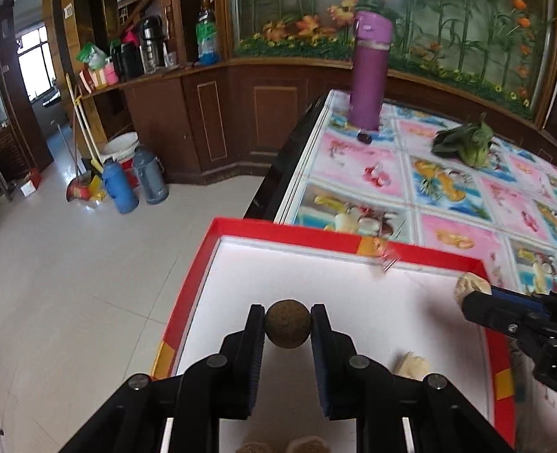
The distance between the lens and the red tray located at 289,234 is 8.6 inches.
Seen from the camera, the pale chunk located at 413,364 lies at a depth of 5.2 inches.
From where the picture was taken, the point at 492,272 is about 8.5 inches away.
The point at 254,161 has a depth from the camera of 61.0 inches.
